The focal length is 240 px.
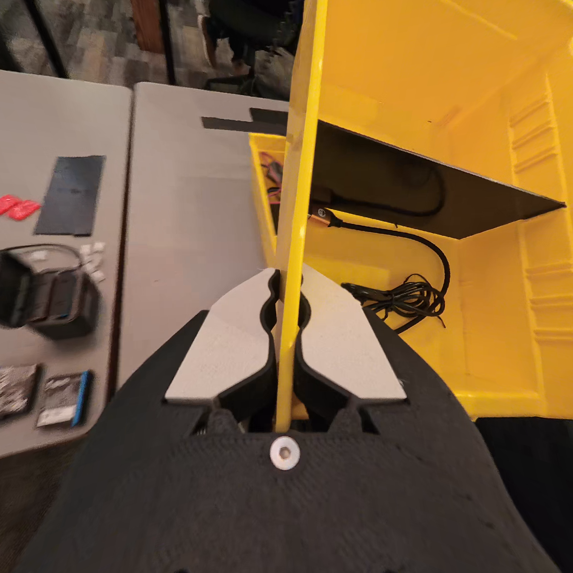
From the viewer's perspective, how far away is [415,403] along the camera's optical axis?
0.202 ft

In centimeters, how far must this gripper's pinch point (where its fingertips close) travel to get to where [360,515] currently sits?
11.4

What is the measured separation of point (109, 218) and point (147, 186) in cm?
8.9

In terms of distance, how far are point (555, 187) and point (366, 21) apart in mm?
187

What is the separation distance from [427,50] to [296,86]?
0.465 feet

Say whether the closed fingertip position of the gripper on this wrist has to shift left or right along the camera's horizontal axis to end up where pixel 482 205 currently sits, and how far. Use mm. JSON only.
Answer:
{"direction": "right", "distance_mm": 147}

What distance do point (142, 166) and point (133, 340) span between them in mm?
346

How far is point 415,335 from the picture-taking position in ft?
0.670

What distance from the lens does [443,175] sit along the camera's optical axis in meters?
0.157

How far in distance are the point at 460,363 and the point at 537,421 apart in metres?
0.198

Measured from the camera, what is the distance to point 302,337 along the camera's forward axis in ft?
0.263

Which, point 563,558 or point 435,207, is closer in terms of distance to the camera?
point 435,207

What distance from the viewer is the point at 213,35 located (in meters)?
2.000

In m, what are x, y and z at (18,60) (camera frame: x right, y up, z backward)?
(-1.802, 1.523, -1.620)

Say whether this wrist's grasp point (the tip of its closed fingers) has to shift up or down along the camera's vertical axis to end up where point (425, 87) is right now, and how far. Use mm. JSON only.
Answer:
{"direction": "up", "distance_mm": 170}

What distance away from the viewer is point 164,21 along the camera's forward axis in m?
1.446

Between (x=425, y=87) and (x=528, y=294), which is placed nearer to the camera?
(x=528, y=294)

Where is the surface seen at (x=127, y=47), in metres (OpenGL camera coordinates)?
(-1.345, 2.021, -2.034)

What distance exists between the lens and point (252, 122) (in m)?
0.623

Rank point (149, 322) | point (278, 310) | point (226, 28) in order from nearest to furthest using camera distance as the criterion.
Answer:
point (278, 310) < point (149, 322) < point (226, 28)

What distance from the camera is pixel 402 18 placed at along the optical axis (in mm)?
179

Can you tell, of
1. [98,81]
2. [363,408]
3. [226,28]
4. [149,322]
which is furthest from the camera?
[98,81]

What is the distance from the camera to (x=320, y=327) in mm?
85

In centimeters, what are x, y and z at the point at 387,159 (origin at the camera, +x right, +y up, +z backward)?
(6.2, 7.8, -14.7)

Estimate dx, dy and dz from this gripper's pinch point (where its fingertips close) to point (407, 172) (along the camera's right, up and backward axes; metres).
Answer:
(0.079, 0.064, -0.014)

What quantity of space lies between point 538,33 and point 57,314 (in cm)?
50.3

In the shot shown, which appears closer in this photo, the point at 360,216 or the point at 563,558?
the point at 360,216
